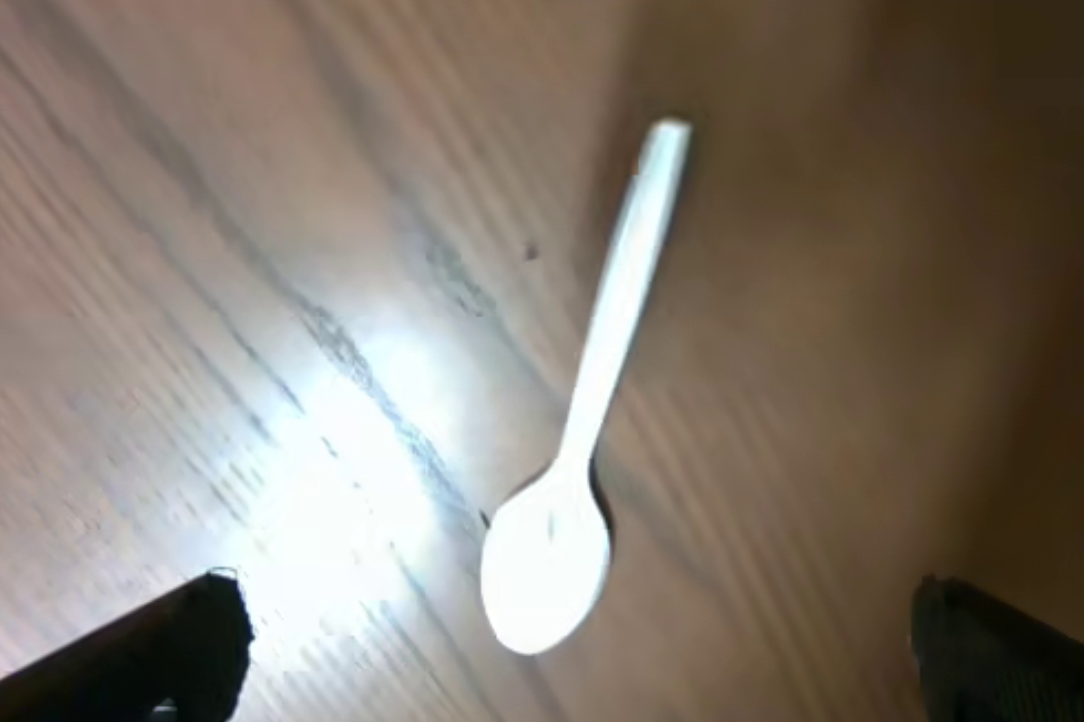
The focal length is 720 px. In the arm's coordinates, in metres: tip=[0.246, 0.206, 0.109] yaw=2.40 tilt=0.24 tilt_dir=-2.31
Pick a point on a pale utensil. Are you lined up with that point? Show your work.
Pale utensil: pixel (546, 541)
Spot straight below the gripper: (572, 392)
Error right in the picture ~ -0.007 m
Error up in the picture ~ -0.047 m
Picture right, in the arm's axes = (cos(yaw), sin(yaw)) = (cos(2.40), sin(2.40)) = (-0.737, 0.675)
Picture up, in the arm's axes = (-sin(yaw), cos(yaw)) = (-0.675, -0.737)
Move = error right * picture right + error up * picture up = -0.007 * (-0.737, 0.675) + (-0.047) * (-0.675, -0.737) = (0.037, 0.030) m
Target = tip + move = (0.246, 0.206) + (0.037, 0.030) = (0.283, 0.236) m
Distance to move = sqrt(0.037**2 + 0.030**2) = 0.048 m
Lined up (within 0.02 m)? 0.048 >= 0.02, so no
